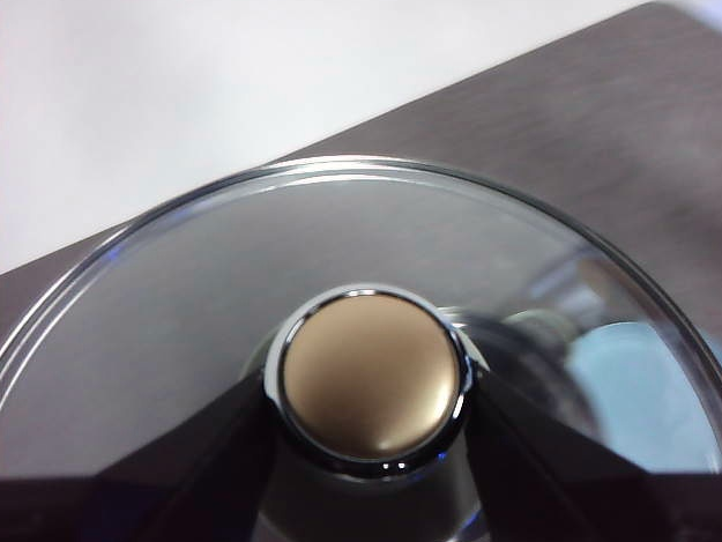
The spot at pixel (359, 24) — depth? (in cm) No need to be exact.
about 76cm
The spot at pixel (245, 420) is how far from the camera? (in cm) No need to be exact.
about 10cm
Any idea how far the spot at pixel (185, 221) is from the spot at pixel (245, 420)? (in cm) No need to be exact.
about 13cm
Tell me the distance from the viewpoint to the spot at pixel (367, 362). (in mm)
about 101mm
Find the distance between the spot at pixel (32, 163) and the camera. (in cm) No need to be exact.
about 65cm
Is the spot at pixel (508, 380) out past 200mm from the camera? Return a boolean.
true
